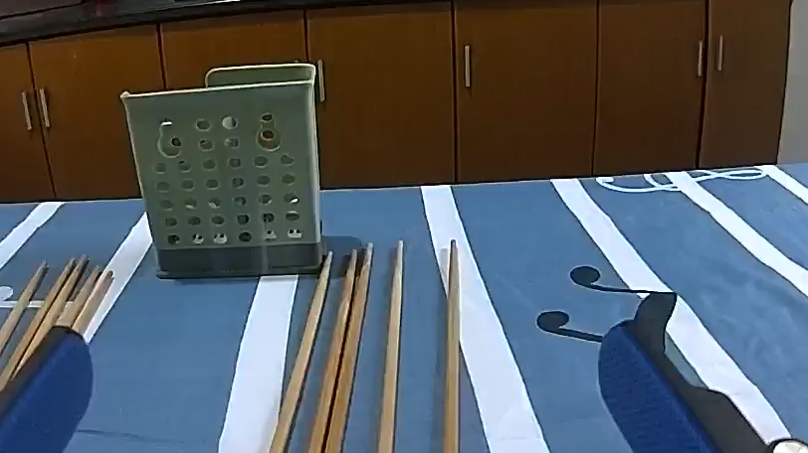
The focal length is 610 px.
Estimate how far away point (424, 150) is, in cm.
164.7
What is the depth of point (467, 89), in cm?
159.8
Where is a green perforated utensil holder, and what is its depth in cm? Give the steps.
Position in the image: (232, 174)
Endpoints: (138, 181), (319, 167)
Span in the image = √((319 − 138)² + (181 − 167)²) = 182 px
Actual span ≈ 13.0 cm
Distance from the camera = focal length × actual span ÷ span in the image = 610 × 13.0 ÷ 182 = 43.6 cm
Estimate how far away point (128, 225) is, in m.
0.54
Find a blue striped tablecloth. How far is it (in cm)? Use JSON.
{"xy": [798, 309], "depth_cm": 32.9}
